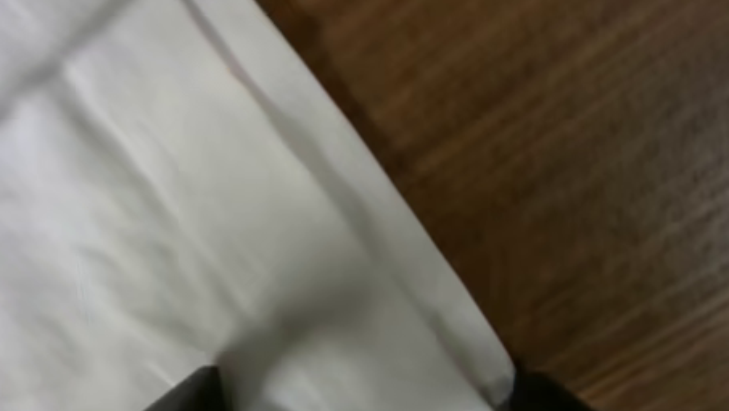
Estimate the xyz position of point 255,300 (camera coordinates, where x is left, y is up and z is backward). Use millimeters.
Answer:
(21, -18, -100)

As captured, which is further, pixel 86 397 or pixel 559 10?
pixel 86 397

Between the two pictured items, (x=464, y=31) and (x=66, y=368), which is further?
(x=66, y=368)

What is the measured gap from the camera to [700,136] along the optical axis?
85mm

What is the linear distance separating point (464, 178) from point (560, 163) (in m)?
0.017

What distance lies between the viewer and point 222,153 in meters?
0.094

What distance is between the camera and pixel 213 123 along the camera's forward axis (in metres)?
0.093

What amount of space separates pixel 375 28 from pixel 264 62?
20 millimetres

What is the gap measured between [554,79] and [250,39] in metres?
0.052

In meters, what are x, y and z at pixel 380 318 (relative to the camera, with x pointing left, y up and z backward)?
(-0.003, -0.021, -0.098)

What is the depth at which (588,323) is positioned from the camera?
0.309ft

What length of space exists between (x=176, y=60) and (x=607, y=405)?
101mm

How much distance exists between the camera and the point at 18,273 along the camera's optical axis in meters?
0.104

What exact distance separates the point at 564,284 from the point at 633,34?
0.044m

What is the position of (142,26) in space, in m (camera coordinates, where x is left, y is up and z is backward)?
(0.038, 0.031, -0.091)

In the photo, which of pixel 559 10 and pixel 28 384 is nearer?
pixel 559 10

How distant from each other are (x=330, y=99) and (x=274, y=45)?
1.3 cm

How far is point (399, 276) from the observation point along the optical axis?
0.096 metres

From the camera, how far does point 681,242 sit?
89mm

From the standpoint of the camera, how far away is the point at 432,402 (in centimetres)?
10.1

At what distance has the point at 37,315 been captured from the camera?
0.348 ft
